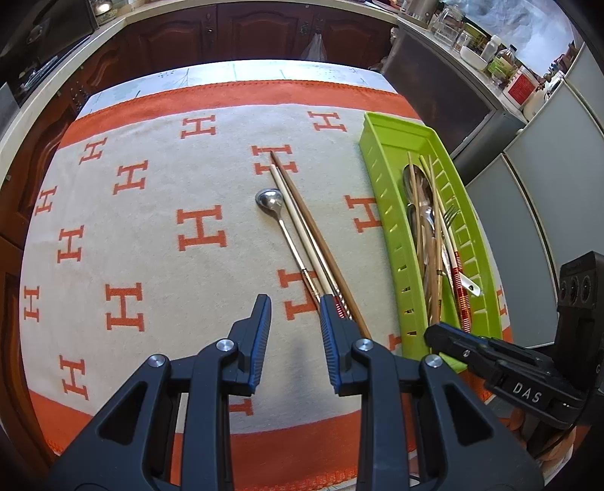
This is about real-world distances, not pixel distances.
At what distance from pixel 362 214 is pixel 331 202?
0.118ft

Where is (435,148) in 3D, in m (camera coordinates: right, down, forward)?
(0.189, -0.134, 0.269)

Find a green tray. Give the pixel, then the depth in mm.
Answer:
(382, 159), 223 mm

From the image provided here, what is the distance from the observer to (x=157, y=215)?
201mm

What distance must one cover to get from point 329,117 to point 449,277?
261 millimetres

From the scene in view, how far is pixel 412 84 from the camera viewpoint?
0.667 meters

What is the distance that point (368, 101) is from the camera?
336 mm

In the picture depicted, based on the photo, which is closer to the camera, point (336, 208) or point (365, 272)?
point (365, 272)

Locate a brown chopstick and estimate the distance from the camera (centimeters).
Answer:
(321,246), 21.7 centimeters

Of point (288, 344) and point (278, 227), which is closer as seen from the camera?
point (288, 344)

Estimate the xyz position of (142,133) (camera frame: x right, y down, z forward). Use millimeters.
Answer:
(-216, -150, 235)

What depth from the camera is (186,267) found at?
190mm

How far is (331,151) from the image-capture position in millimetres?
269

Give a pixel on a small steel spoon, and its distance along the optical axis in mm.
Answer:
(269, 201), 224 mm

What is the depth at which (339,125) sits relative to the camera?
29.3cm

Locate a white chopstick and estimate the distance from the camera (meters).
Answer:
[298,226], 0.220 meters

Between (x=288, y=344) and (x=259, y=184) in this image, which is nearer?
(x=288, y=344)

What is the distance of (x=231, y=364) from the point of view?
0.073 meters

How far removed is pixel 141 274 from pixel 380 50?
1168 millimetres

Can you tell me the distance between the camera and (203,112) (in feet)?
0.862

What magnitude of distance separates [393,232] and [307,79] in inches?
12.53
